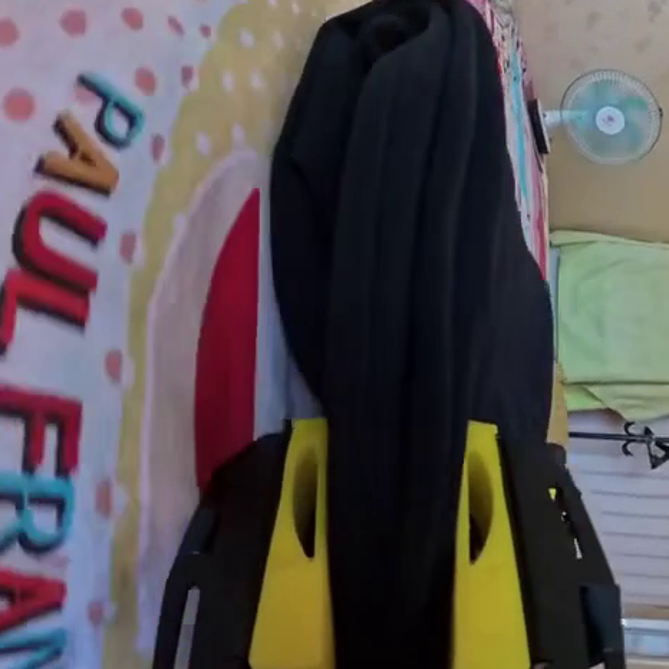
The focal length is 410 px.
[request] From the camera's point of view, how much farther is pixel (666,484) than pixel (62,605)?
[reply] How much farther pixel (666,484) is than pixel (62,605) from the camera: 1.70 m.
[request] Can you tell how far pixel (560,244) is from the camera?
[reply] The distance between the lens and pixel (560,244) is 2.24 m.
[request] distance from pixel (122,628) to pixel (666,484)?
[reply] Pixel (666,484) lies at a distance from pixel (122,628) of about 2.76 m.
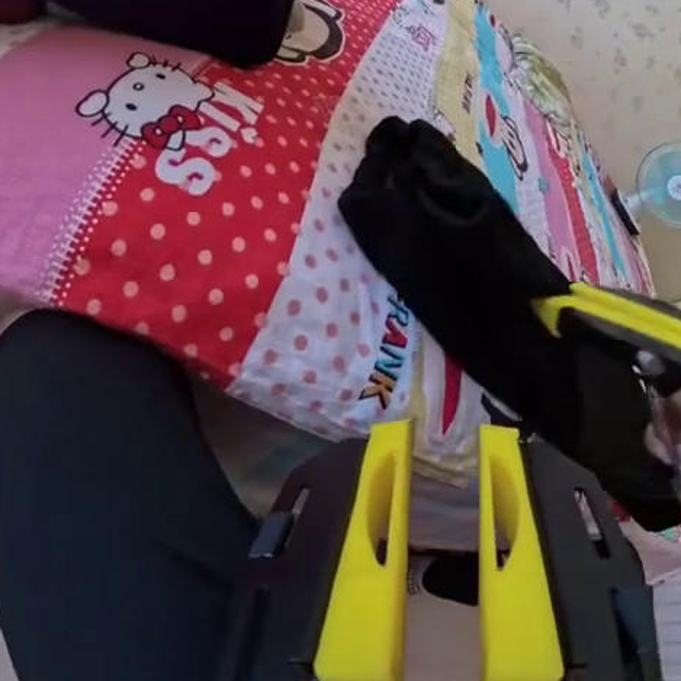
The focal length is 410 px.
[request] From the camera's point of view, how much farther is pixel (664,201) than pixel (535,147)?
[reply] How much farther pixel (664,201) is than pixel (535,147) from the camera: 0.48 m.
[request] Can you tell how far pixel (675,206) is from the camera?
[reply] The distance between the lens and pixel (675,206) is 1.38 m.
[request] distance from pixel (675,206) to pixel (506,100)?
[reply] Pixel (506,100) lies at a distance from pixel (675,206) of about 1.12 m.
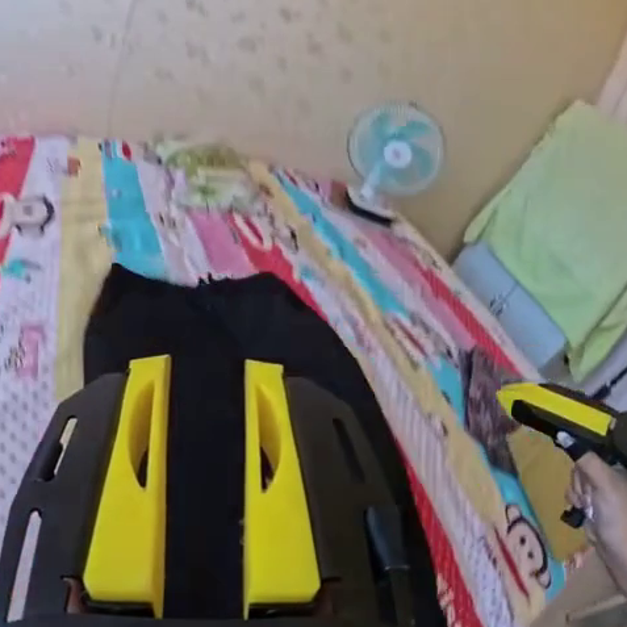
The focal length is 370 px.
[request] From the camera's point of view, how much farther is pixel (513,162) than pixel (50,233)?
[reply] How much farther pixel (513,162) is than pixel (50,233) from the camera: 1.36 m.
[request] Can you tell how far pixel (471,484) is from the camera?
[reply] The distance between the lens and pixel (471,484) is 0.71 m.
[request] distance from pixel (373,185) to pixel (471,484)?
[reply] Pixel (471,484) lies at a distance from pixel (373,185) of about 1.26 m.
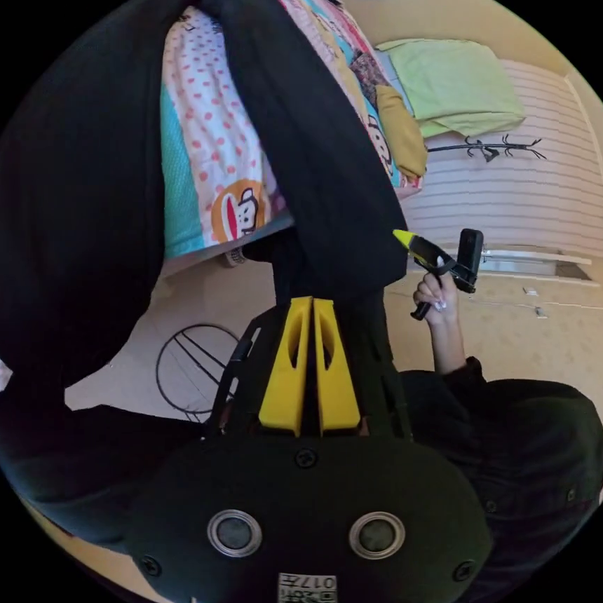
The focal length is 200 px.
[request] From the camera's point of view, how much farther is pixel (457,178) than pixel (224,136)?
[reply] How much farther pixel (457,178) is than pixel (224,136) from the camera: 1.26 m.
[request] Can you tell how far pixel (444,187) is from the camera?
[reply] The distance between the lens and pixel (444,187) is 1.59 m.
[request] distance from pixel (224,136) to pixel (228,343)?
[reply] Pixel (228,343) lies at a distance from pixel (224,136) of about 1.12 m.
